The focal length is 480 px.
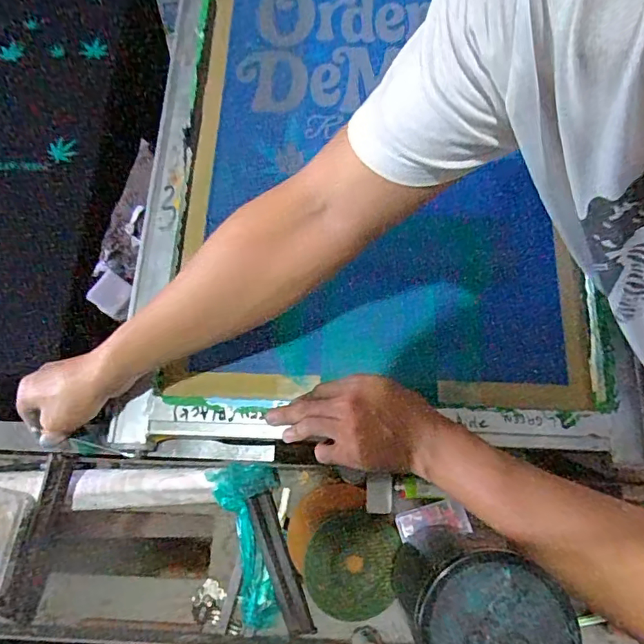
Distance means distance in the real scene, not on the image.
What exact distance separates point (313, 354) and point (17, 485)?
0.332 meters

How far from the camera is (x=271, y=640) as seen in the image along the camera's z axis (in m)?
0.434

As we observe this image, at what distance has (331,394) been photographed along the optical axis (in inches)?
17.47

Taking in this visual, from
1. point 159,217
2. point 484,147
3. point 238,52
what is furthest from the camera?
point 238,52

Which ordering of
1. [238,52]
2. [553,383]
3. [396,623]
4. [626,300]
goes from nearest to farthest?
[626,300]
[396,623]
[553,383]
[238,52]

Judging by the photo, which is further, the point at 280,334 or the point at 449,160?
the point at 280,334

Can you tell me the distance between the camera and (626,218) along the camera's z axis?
0.303 m

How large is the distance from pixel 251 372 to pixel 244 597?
223mm

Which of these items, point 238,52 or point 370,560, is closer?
point 370,560

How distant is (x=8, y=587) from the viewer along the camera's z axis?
1.464ft

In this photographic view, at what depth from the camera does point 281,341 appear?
54.0cm

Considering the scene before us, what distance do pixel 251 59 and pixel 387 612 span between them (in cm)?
68.7

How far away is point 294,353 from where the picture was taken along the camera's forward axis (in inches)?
21.19

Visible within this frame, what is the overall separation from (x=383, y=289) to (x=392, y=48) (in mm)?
366

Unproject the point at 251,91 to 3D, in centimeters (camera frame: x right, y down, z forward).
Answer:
(-9.2, -29.8, 66.6)

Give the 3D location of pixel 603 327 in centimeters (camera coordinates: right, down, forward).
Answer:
(29.7, 0.8, 50.5)

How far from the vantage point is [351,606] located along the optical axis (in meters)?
0.433

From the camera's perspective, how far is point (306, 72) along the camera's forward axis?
2.233 feet

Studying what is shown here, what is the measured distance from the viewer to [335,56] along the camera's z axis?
2.264 ft

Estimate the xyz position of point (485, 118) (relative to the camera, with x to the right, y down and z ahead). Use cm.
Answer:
(9.6, -11.7, 29.2)

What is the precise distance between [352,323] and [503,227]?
0.201 meters

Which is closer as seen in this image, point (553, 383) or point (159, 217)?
point (553, 383)

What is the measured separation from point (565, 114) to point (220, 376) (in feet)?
1.296
